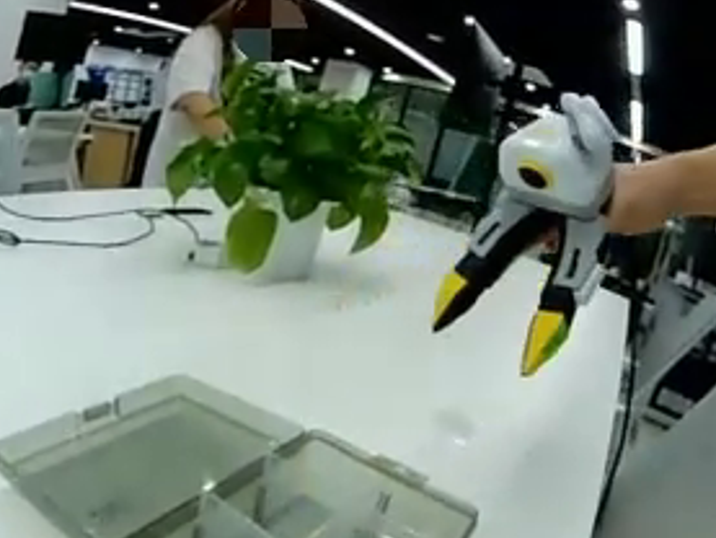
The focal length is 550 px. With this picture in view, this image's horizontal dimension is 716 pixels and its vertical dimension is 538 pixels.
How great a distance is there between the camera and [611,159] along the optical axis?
35.5 cm

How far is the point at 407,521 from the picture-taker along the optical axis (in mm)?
294

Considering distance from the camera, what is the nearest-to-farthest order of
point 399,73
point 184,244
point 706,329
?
point 184,244 < point 706,329 < point 399,73

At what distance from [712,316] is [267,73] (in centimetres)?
115.1

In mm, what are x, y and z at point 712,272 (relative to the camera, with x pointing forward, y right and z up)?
(2934, 2216, 95)

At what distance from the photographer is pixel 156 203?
118.6 cm

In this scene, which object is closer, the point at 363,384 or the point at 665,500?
the point at 665,500

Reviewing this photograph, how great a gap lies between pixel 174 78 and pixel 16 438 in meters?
1.572

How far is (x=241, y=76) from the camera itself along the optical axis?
2.525 feet

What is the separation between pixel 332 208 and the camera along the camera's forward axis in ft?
2.716

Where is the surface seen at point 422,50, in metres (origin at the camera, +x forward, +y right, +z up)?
(5.473, 0.660, 2.360)

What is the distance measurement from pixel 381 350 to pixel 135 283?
31.2 centimetres

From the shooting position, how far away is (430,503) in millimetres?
286

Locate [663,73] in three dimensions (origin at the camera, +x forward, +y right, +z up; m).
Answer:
(4.329, 2.772, 1.990)

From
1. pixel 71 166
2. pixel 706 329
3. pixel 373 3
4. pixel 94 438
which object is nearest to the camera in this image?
pixel 94 438

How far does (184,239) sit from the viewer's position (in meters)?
0.902

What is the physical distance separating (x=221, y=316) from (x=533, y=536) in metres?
0.404

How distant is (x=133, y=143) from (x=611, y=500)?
4.947 metres

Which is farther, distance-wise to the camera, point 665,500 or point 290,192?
point 290,192

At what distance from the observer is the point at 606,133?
1.126 feet

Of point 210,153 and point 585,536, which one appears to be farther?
point 210,153

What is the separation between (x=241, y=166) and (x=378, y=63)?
17.728 ft

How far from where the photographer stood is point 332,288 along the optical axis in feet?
2.674
